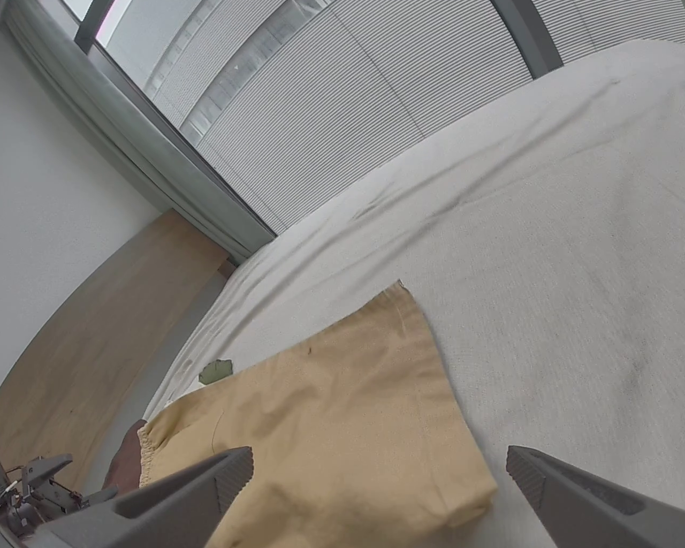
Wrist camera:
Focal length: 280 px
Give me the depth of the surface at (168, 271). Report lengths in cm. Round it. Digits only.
115

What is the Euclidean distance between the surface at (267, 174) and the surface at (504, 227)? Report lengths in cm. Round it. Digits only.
117

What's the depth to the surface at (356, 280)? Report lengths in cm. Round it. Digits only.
40

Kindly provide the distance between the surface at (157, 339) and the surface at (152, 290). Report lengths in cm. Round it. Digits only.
21

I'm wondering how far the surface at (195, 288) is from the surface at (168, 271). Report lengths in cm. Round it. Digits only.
14

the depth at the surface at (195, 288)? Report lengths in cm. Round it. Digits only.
121

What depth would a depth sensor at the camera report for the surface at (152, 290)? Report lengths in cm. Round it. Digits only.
106

